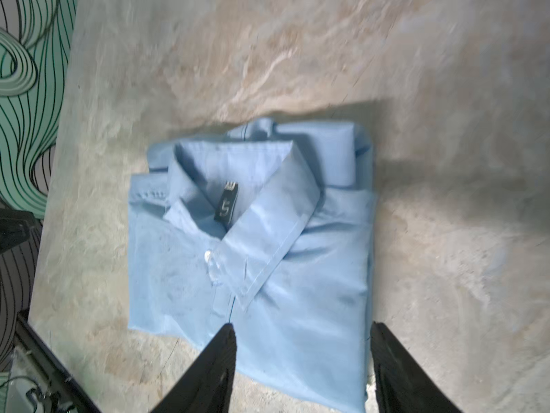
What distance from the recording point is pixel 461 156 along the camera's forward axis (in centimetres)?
15.5

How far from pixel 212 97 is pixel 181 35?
0.375ft

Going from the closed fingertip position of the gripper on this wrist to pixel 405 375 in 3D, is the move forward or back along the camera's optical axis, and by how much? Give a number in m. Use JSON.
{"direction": "back", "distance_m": 0.031}

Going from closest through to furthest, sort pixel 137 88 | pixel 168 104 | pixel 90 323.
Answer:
pixel 168 104 < pixel 137 88 < pixel 90 323

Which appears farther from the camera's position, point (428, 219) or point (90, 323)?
point (90, 323)

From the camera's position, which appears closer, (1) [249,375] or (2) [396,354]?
(2) [396,354]

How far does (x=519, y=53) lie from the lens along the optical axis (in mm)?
139

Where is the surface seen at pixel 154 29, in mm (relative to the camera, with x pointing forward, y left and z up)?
(368, 178, 248)

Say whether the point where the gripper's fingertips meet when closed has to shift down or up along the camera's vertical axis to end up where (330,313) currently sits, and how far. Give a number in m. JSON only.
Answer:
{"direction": "down", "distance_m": 0.020}

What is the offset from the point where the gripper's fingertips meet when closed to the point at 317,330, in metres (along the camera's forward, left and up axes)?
(0.066, -0.020, -0.031)

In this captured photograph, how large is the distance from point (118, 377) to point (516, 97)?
0.551 meters

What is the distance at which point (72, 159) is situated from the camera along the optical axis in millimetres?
491

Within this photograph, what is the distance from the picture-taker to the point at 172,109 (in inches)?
13.21

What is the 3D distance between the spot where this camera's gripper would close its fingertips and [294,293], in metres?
0.074

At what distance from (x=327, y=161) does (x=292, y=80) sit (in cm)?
11.1

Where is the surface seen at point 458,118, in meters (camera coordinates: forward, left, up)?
(0.157, -0.136, 0.061)

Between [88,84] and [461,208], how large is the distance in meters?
0.610

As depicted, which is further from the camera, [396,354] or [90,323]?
[90,323]

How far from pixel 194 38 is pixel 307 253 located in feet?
1.026

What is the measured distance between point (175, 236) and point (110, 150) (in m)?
0.259

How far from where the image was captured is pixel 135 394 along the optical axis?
1.152 feet

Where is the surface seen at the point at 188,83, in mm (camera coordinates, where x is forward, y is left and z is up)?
(321, 111, 153)

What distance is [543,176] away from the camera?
5.11 inches

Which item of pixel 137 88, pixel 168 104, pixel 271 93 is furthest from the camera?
pixel 137 88

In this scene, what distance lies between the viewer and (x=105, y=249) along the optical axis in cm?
41.1

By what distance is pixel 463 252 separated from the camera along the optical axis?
0.152 metres

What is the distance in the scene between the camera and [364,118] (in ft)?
0.635
